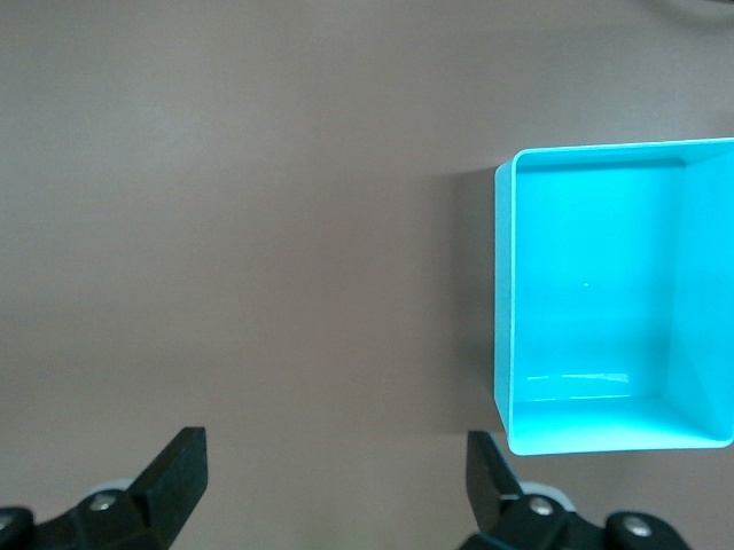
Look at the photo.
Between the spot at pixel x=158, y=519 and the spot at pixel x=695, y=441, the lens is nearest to the spot at pixel x=158, y=519.
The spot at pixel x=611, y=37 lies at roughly 19.3 inches from the camera.
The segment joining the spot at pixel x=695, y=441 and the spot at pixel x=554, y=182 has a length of 12.7 inches.
